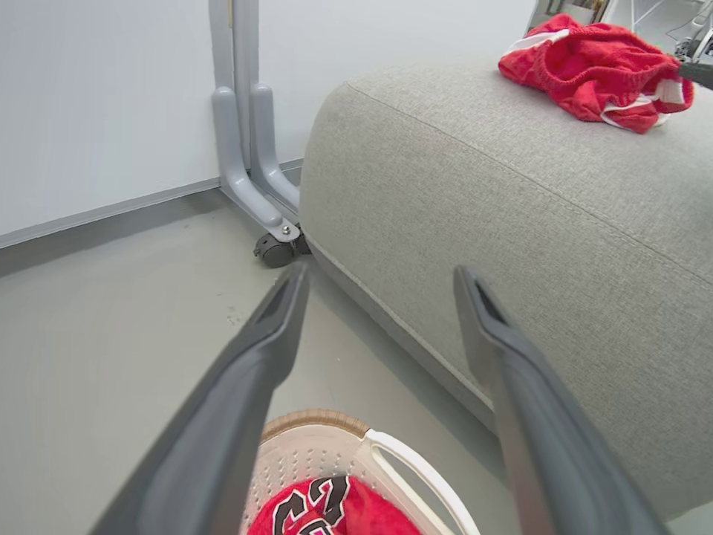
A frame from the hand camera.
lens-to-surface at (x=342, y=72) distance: 0.715m
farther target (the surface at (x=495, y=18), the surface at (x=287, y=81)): the surface at (x=495, y=18)
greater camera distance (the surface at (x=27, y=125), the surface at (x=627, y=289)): the surface at (x=27, y=125)
